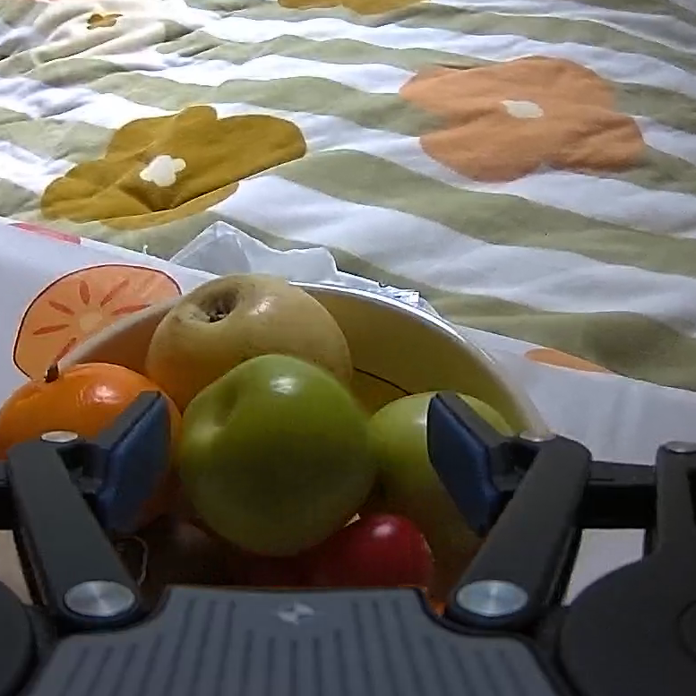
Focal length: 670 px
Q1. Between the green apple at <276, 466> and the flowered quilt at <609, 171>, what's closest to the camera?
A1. The green apple is closest.

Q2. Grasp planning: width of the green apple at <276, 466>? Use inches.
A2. Approximately 2 inches.

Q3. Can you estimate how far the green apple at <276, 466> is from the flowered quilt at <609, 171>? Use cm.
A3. Estimated: 61 centimeters.

